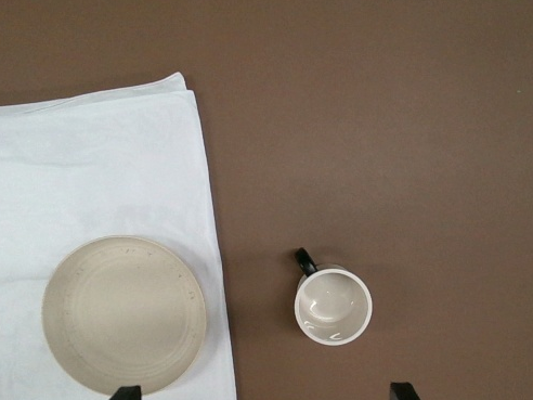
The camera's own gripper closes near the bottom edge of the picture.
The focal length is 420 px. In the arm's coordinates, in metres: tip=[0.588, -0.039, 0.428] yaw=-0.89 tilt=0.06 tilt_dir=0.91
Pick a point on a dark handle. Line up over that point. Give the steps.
Dark handle: pixel (302, 256)
Where the gripper would land: (288, 263)
Gap right in the image ≈ 0.021 m
Gap up in the image ≈ 0.014 m
Image right, in the arm's axes = (cos(yaw), sin(yaw)) = (cos(-0.89), sin(-0.89)) = (0.629, -0.777)
Image up, in the arm's axes = (-sin(yaw), cos(yaw)) = (0.777, 0.629)
Move = gap right × image right + gap up × image up = 0.021 × (0.629, -0.777) + 0.014 × (0.777, 0.629) = (0.024, -0.008) m
Goal = tip + move = (0.588, -0.039) + (0.024, -0.008) = (0.612, -0.047) m
Distance to move = √(0.024² + (-0.008)²) = 0.025 m
Lined up to begin with (within 0.02 m)? 0.025 ≥ 0.02, so no
